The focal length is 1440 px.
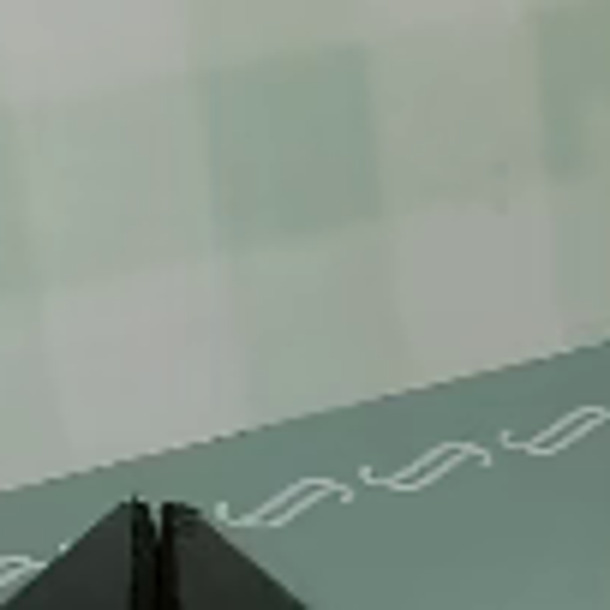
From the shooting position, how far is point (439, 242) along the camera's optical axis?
12.75 inches

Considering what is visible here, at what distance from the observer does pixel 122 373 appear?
30.2 centimetres

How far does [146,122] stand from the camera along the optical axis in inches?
11.57

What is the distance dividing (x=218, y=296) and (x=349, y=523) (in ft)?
0.205

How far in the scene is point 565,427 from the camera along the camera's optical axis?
34.4cm

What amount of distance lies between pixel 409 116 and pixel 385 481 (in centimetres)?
8.2

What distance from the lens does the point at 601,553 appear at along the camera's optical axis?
353mm

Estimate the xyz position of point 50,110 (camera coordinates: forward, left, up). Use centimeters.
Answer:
(28.6, 5.1, 3.9)

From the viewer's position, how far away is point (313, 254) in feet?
1.027

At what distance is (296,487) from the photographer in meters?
0.321

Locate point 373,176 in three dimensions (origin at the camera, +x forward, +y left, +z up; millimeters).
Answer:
(315, -15, 28)

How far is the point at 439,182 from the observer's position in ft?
1.053

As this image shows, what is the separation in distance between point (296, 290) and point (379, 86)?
1.85 inches

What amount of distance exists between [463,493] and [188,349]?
7.7 cm

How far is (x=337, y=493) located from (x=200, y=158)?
83mm

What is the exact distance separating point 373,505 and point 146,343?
0.220 feet

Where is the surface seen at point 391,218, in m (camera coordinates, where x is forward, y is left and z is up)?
(0.318, -0.019, 0.019)

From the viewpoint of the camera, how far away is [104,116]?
0.290 metres
